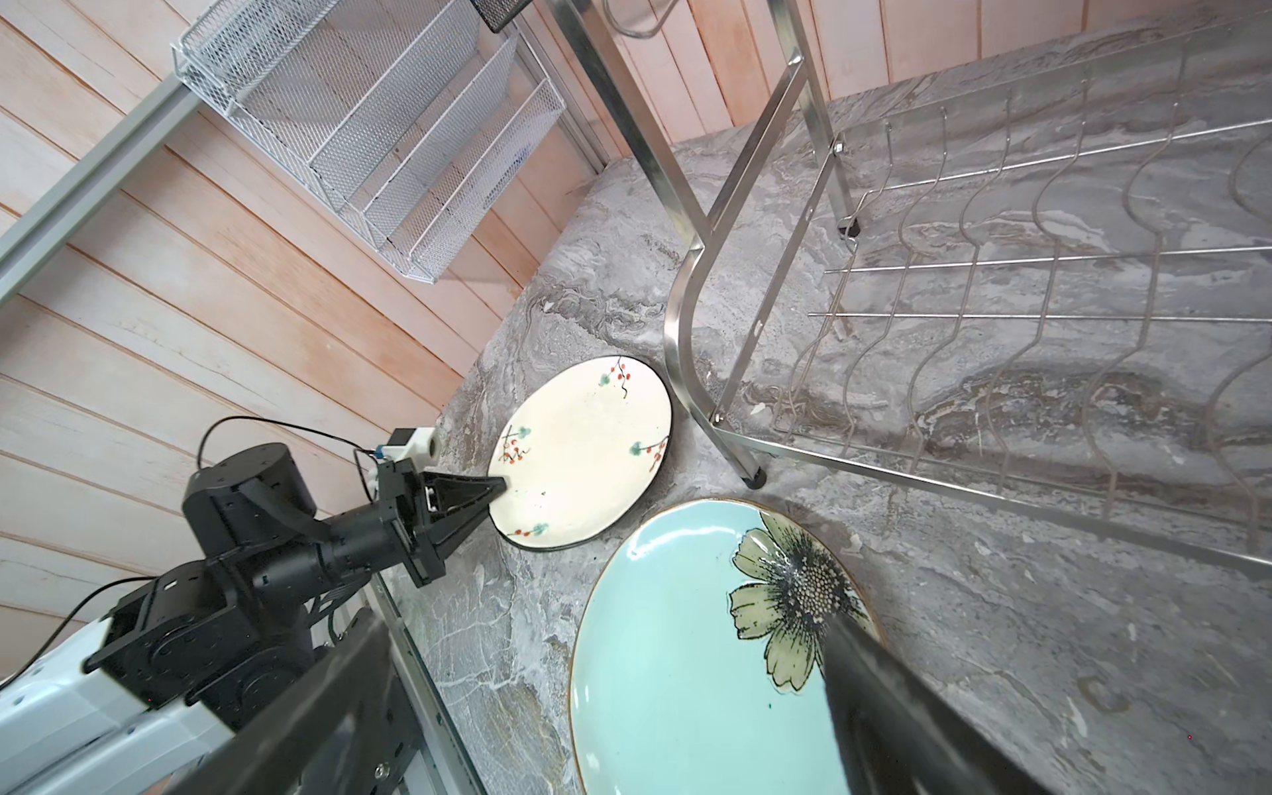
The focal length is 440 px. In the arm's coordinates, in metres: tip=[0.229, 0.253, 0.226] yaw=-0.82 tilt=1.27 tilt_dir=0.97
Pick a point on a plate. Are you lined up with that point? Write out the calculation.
Plate: pixel (580, 448)
Where the gripper would land if lowered vertically: (857, 752)
Error right in the image ≈ -0.179 m
Error up in the image ≈ 0.236 m
Image right, in the arm's axes = (cos(yaw), sin(yaw)) = (cos(-0.82), sin(-0.82)) = (0.682, -0.731)
Image up, in the arm's axes = (-sin(yaw), cos(yaw)) = (0.731, 0.682)
Move = error right × image right + error up × image up = -0.179 × (0.682, -0.731) + 0.236 × (0.731, 0.682) = (0.050, 0.292) m
New position = tip + move = (0.229, 0.253) + (0.050, 0.292) = (0.279, 0.545) m
Distance to move = √(0.050² + 0.292²) = 0.296 m
Lined up (within 0.02 m)? 0.296 ≥ 0.02, so no
